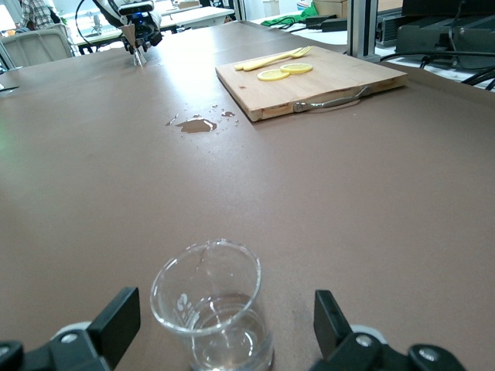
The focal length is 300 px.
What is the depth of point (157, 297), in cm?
18.4
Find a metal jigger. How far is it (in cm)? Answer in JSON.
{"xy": [129, 30], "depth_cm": 88.5}
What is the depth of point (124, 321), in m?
0.132
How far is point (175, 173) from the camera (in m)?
0.332
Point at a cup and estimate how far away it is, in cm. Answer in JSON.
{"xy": [205, 299], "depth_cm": 18.8}
